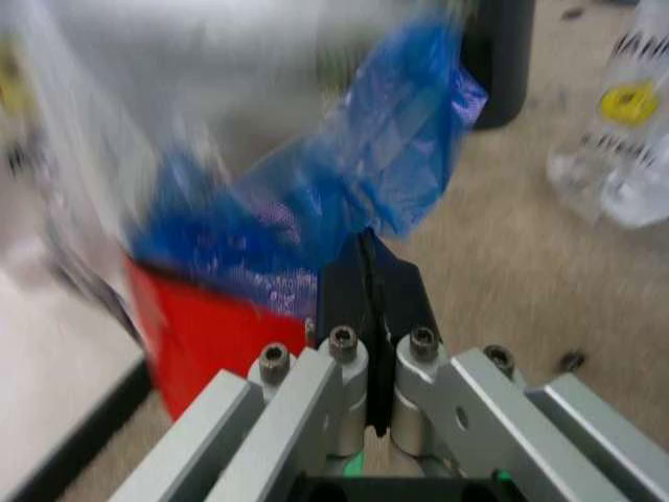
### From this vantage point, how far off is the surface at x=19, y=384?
395 mm or so.

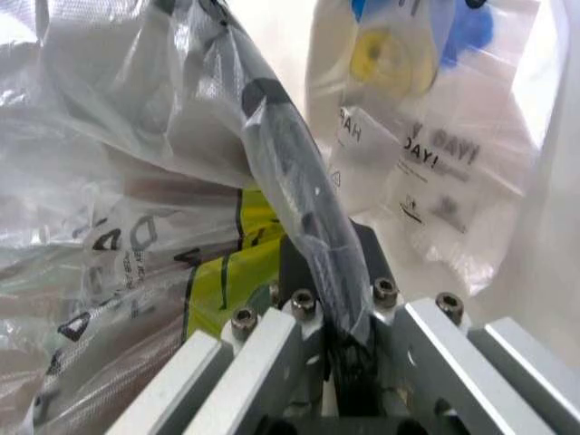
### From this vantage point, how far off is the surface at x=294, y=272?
107 mm or so.

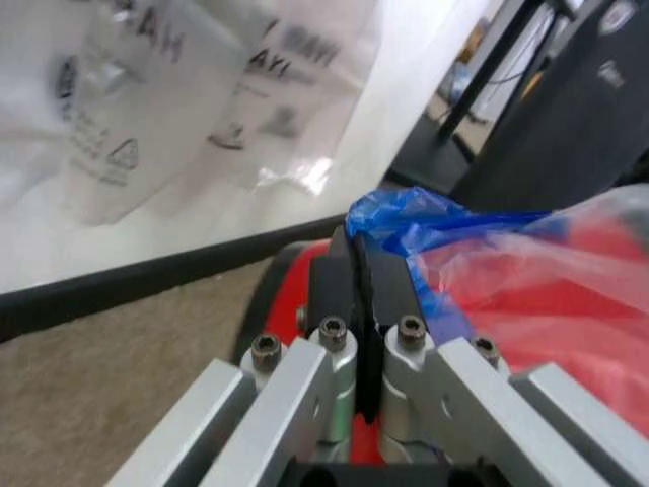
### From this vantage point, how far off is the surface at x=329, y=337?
87 mm or so.

